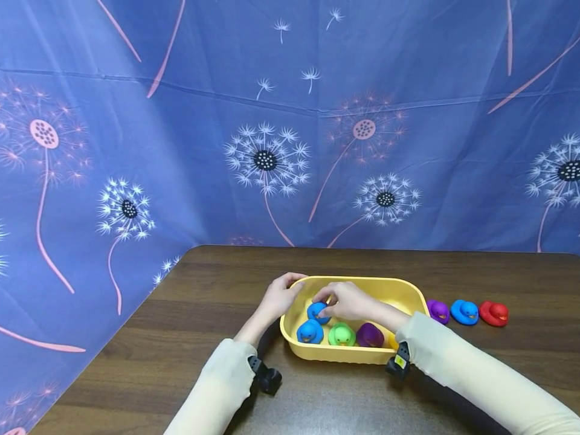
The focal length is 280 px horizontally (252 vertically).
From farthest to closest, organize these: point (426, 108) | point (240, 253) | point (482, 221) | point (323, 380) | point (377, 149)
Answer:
1. point (240, 253)
2. point (482, 221)
3. point (377, 149)
4. point (426, 108)
5. point (323, 380)

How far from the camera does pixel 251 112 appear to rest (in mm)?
536

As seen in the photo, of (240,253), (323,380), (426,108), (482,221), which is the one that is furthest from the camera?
(240,253)

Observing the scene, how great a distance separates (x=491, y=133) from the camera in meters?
0.488

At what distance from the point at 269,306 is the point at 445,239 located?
1.560ft

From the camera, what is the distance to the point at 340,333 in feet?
1.508

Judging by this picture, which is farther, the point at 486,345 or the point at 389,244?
the point at 389,244

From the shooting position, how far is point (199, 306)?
1.985 ft

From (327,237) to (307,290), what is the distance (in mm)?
196

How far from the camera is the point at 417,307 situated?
1.581ft

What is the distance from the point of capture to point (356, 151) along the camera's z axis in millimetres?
551

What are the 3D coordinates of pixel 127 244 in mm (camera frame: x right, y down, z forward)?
(-316, 58, 586)

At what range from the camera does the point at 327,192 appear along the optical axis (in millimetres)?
623

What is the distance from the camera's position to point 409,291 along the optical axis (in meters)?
0.501

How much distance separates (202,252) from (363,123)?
55.1 centimetres

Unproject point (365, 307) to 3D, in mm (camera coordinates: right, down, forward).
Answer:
(113, 150, 411)

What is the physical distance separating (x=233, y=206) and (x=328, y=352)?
416 mm

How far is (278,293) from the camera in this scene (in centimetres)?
49.3

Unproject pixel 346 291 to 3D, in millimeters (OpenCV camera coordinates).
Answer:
(92, 133, 447)

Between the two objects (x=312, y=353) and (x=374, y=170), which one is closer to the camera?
(x=312, y=353)

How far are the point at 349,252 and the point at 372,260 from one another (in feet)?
0.221

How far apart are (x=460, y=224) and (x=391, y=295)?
0.270m

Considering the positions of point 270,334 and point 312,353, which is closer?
point 312,353
